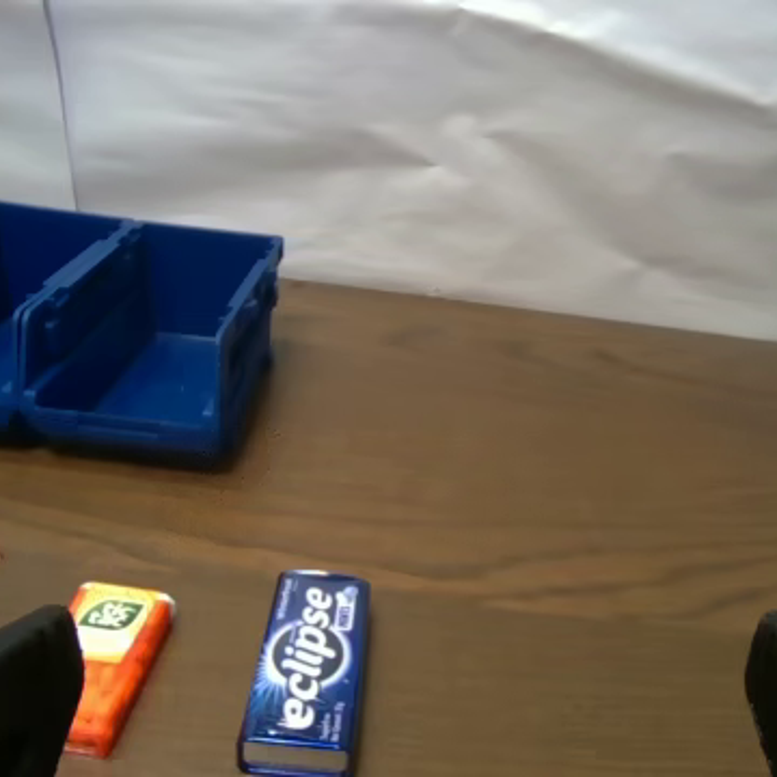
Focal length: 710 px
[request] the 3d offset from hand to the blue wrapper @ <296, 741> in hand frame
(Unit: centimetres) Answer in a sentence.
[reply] I'd say 4.2 centimeters to the left, 13.5 centimeters down and 7.5 centimeters forward.
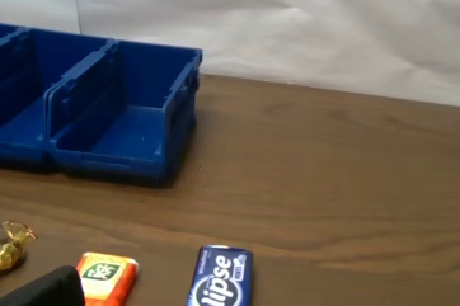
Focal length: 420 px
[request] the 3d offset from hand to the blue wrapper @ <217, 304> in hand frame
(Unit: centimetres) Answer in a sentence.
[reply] I'd say 4.1 centimeters to the left, 13.3 centimeters down and 10.2 centimeters forward.
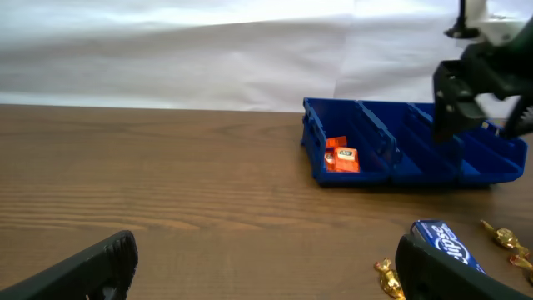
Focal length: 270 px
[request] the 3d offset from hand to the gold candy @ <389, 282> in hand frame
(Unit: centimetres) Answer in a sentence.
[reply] I'd say 12.1 centimeters to the right, 16.3 centimeters down and 11.9 centimeters forward.
